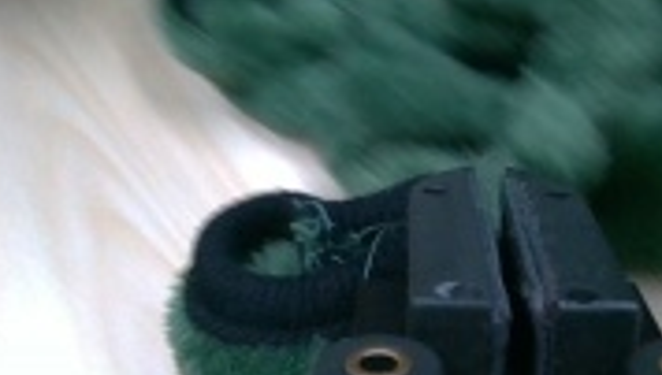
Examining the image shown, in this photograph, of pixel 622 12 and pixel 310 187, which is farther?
pixel 310 187

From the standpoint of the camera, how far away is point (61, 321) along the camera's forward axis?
0.20 m

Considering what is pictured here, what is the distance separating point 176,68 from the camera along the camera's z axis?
241 mm

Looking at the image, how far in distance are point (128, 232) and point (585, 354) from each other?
0.15 m

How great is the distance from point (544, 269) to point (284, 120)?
0.14 meters

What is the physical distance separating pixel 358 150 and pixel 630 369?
13.6 cm

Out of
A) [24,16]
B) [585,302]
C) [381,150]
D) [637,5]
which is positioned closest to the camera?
[585,302]

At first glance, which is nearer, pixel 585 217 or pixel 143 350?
pixel 585 217

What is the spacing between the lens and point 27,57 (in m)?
0.26

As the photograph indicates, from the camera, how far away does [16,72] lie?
252 mm

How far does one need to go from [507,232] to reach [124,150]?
0.15 m

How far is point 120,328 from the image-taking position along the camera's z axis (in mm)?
193

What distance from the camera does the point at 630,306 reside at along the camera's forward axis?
72mm

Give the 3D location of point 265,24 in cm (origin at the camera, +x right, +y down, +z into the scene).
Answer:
(-1.7, -4.4, 21.9)

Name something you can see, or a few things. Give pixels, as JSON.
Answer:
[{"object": "black-edged cuff", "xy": [273, 261]}]

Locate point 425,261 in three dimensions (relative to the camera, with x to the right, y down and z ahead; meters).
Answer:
(0.010, 0.008, 0.082)

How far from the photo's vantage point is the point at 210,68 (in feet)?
0.74

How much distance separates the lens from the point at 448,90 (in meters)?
0.19
